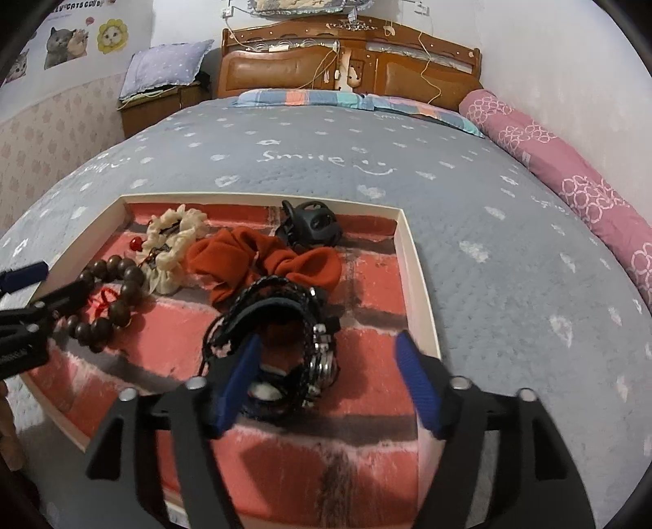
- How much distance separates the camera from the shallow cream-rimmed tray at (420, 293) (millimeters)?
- 155 millimeters
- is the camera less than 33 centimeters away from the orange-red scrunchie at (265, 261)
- yes
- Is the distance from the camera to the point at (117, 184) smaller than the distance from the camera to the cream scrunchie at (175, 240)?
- no
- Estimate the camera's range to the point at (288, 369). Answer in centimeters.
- 13.9 centimeters
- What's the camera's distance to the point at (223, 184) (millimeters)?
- 320 millimeters
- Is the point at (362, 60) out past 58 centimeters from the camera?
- yes
